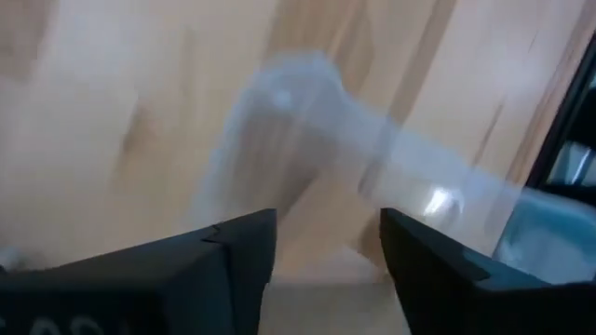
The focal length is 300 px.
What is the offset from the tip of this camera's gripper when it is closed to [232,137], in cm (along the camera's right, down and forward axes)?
(-4.9, -3.8, 6.0)

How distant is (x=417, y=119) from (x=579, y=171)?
192 mm

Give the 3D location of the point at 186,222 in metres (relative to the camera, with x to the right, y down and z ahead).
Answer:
(-0.065, 0.030, 0.171)

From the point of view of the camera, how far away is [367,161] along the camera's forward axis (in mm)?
201

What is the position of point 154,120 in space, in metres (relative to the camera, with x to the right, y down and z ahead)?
(-0.076, -0.026, 0.155)

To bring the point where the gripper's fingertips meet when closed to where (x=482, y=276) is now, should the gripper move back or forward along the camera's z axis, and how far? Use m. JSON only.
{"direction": "back", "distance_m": 0.050}

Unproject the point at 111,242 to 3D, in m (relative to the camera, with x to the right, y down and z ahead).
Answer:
(-0.101, 0.038, 0.160)

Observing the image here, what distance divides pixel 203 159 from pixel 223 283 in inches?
4.56

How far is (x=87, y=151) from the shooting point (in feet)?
0.49

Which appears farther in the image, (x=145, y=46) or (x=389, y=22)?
(x=389, y=22)

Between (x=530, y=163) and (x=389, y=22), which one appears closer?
(x=389, y=22)

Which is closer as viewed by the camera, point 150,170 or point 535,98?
point 150,170

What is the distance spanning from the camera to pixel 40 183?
0.474ft

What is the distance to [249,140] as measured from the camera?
0.567 feet

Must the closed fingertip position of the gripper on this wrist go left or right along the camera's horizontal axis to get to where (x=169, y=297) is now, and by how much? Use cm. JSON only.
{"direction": "left", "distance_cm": 2.8}

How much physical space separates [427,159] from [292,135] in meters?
0.10

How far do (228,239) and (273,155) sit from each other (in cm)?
10.9

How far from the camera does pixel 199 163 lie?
16.7 cm

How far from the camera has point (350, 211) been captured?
8.01 inches

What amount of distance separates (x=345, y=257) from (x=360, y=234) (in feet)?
0.06

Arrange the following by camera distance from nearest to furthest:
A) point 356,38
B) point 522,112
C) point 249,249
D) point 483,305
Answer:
point 483,305
point 249,249
point 356,38
point 522,112

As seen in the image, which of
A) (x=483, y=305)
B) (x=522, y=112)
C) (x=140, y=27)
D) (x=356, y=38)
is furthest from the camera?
(x=522, y=112)

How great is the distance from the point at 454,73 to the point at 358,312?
0.18 m

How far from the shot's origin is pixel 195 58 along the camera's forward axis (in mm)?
156

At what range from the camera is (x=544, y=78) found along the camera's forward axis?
0.785 ft

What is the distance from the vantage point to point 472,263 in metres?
0.07

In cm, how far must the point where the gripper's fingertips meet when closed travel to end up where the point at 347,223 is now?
9.9
